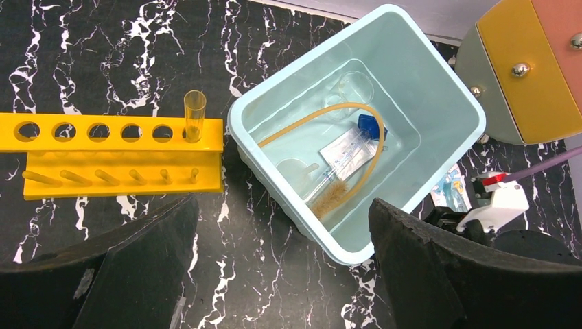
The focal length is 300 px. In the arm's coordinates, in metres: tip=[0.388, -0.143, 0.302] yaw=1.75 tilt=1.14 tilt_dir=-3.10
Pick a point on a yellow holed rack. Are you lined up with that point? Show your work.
Yellow holed rack: pixel (82, 164)
Going straight down, the gripper lands at: (226, 226)
Offset right in the image: about -0.181 m
Offset up in the image: about 0.070 m
Image right, in the arm's axes = (cos(yaw), sin(yaw)) = (cos(1.75), sin(1.75)) = (-0.178, 0.984)
Image up, in the arm's axes = (-sin(yaw), cos(yaw)) = (-0.984, -0.178)
Move = offset right * image right + offset up * image up = -0.181 * (-0.178, 0.984) + 0.070 * (-0.984, -0.178) = (-0.037, -0.191) m
Goal = tip + move = (0.388, -0.143) + (-0.037, -0.191) = (0.351, -0.334) m
Length of the move = sqrt((-0.037)^2 + (-0.191)^2) = 0.195 m
Lined up (within 0.02 m)? 0.195 >= 0.02, so no
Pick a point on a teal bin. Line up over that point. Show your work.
Teal bin: pixel (429, 109)
Going straight down, the gripper lands at: (226, 226)
Offset right in the image: about 0.281 m
Offset up in the image: about 0.173 m
Image right, in the arm's axes = (cos(yaw), sin(yaw)) = (cos(1.75), sin(1.75)) = (-0.178, 0.984)
Image up, in the arm's axes = (-sin(yaw), cos(yaw)) = (-0.984, -0.178)
Move = offset right * image right + offset up * image up = 0.281 * (-0.178, 0.984) + 0.173 * (-0.984, -0.178) = (-0.220, 0.246) m
Goal = tip + move = (0.388, -0.143) + (-0.220, 0.246) = (0.168, 0.103) m
Length of the move = sqrt((-0.220)^2 + 0.246^2) = 0.330 m
Lined up before moving (within 0.02 m)? 0.330 >= 0.02, so no
